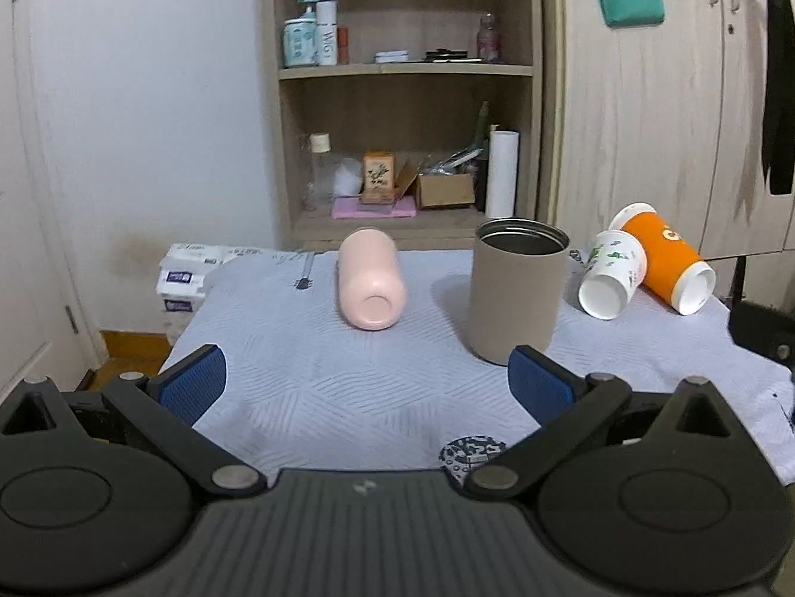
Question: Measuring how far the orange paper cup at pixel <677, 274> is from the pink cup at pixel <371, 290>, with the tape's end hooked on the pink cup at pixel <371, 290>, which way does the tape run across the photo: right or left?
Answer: right

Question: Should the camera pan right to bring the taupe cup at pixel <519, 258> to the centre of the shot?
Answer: yes

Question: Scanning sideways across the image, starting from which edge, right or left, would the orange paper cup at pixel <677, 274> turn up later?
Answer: left

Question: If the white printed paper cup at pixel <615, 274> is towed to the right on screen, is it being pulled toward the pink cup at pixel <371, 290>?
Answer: no

